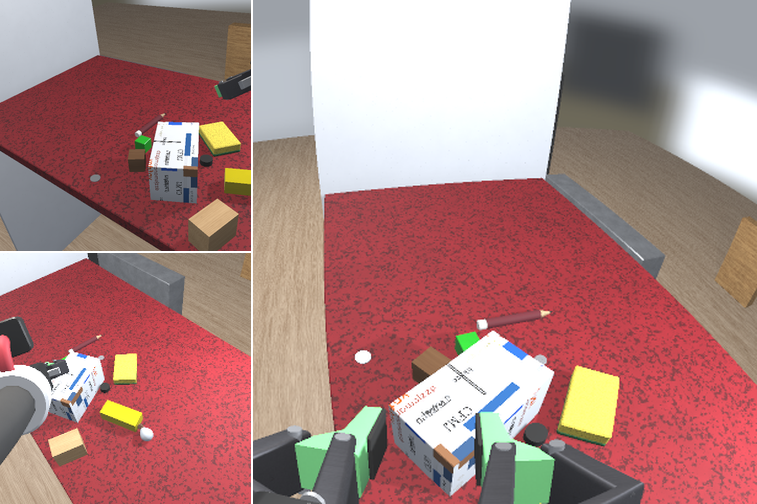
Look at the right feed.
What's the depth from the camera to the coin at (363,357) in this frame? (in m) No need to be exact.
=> 0.48
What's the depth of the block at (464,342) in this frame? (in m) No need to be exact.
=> 0.50
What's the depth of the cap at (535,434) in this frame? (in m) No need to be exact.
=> 0.41
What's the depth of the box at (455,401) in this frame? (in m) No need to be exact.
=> 0.35
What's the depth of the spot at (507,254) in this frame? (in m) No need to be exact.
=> 0.75
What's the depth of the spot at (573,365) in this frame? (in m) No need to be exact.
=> 0.53
